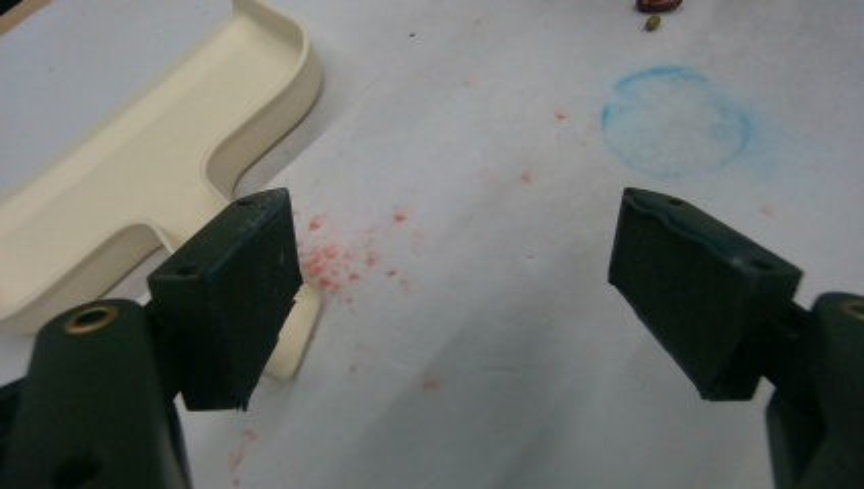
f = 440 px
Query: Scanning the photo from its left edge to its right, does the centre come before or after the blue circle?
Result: before
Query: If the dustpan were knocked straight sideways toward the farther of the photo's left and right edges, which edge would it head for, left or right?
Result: right
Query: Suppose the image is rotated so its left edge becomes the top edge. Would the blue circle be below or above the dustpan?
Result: below
